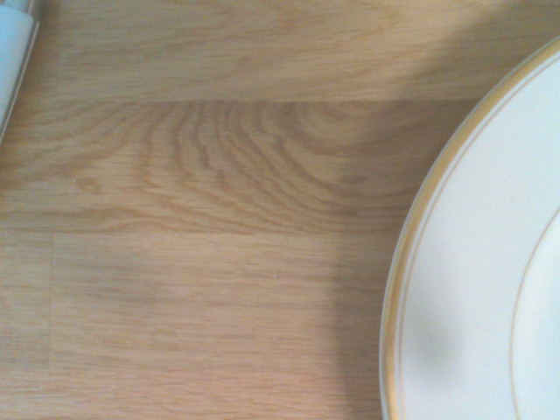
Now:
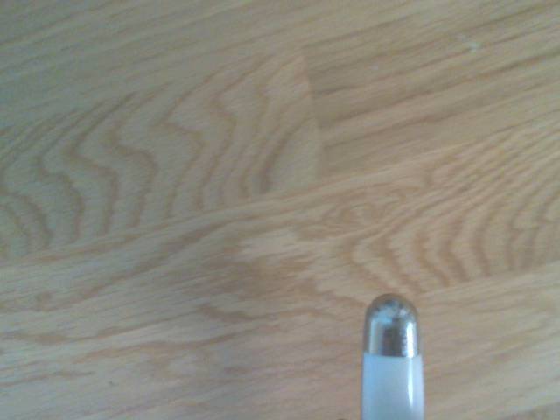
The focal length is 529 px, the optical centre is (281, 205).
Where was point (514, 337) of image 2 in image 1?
[189, 33]
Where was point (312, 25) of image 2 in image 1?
out of view
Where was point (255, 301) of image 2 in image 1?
out of view
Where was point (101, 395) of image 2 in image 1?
out of view
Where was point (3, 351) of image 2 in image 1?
out of view
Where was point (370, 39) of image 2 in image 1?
out of view
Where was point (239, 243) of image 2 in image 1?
out of view
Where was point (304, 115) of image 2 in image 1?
out of view
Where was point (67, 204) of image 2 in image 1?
out of view
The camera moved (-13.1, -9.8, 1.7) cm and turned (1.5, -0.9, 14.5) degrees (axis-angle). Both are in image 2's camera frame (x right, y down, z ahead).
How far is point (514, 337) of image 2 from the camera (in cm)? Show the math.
Match in image 1: (189, 33)
Lens distortion: small
With the camera's turn undone = (189, 33) rotated by (-1.5, 0.9, -14.5) degrees = (160, 76)
Disparity in x = 160 - 514 = -354 px
Pixels from centre = 160 - 281 = -121 px
Depth = (focal length * move right - pixels from centre * move ahead) / disparity = (529 * (-13.1) - (-121) * 1.7) / (-354) = (-6929.9 - (-205.7)) / (-354) = -6724.2 / (-354) = 19.0 cm
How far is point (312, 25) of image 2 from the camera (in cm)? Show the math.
Match in image 1: out of view, so can't triangulate
Depth by eye ≈ 20.0 cm
